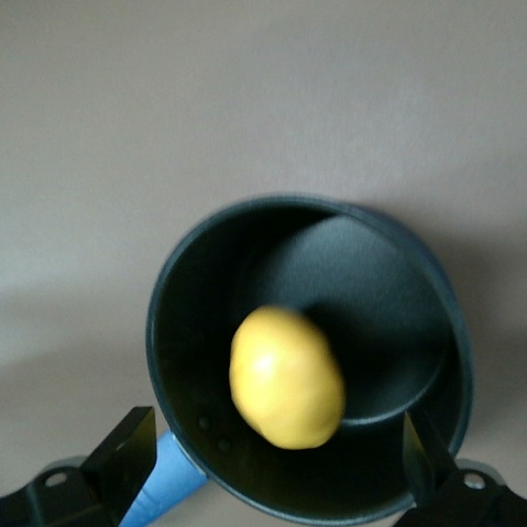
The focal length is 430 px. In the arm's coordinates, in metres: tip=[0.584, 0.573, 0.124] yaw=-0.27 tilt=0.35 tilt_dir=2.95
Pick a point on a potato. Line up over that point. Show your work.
Potato: pixel (288, 377)
Where the gripper would land: (359, 328)
Offset right in the image ≈ -0.025 m
Offset up in the image ≈ -0.013 m
Image right, in the arm's axes = (cos(yaw), sin(yaw)) = (cos(-0.27), sin(-0.27)) = (0.964, -0.267)
Image up, in the arm's axes = (-sin(yaw), cos(yaw)) = (0.267, 0.964)
Move = offset right * image right + offset up * image up = -0.025 * (0.964, -0.267) + (-0.013) * (0.267, 0.964) = (-0.028, -0.006) m
New position = tip + move = (0.584, 0.573) + (-0.028, -0.006) = (0.556, 0.567) m
Distance to move = sqrt((-0.028)^2 + (-0.006)^2) = 0.029 m
Lined up before moving (within 0.02 m)? 0.029 >= 0.02, so no
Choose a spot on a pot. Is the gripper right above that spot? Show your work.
Pot: pixel (165, 318)
Where the gripper would land: (359, 328)
Offset right in the image ≈ -0.104 m
Offset up in the image ≈ 0.016 m
Image right, in the arm's axes = (cos(yaw), sin(yaw)) = (cos(-0.27), sin(-0.27)) = (0.964, -0.267)
Image up, in the arm's axes = (-sin(yaw), cos(yaw)) = (0.267, 0.964)
Move = offset right * image right + offset up * image up = -0.104 * (0.964, -0.267) + 0.016 * (0.267, 0.964) = (-0.096, 0.043) m
New position = tip + move = (0.584, 0.573) + (-0.096, 0.043) = (0.488, 0.616) m
Distance to move = sqrt((-0.096)^2 + 0.043^2) = 0.105 m
Lined up (within 0.02 m)? 0.105 >= 0.02, so no
